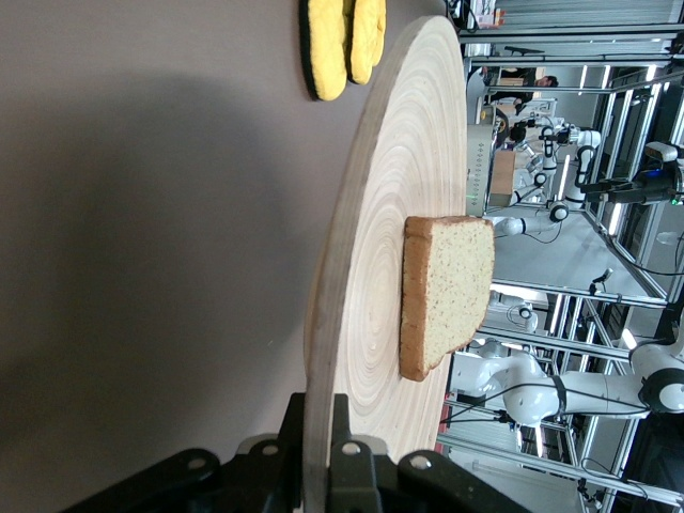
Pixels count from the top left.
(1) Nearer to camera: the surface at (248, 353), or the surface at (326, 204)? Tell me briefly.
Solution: Pretty sure it's the surface at (248, 353).
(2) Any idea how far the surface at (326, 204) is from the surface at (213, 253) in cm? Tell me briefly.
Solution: It's about 22.1cm.
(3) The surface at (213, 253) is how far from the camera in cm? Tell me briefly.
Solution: About 30.3cm.
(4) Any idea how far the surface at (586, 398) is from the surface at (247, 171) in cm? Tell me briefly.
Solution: It comes to 120.2cm.
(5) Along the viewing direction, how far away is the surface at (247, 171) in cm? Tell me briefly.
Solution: 33.2cm.
